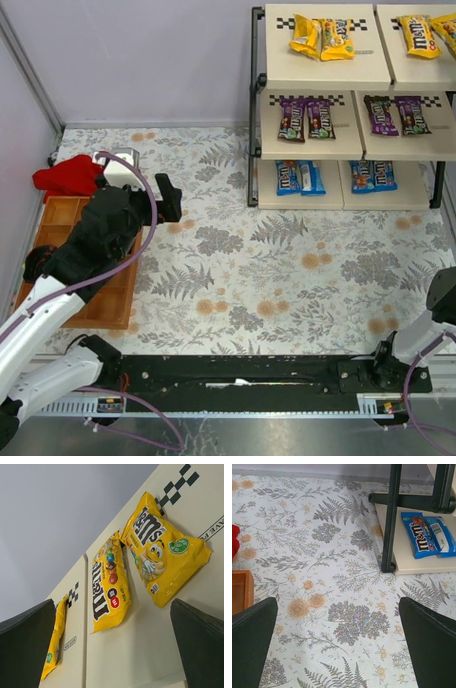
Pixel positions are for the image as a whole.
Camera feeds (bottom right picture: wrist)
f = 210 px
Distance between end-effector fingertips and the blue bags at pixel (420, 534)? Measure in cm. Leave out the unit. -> 41.8
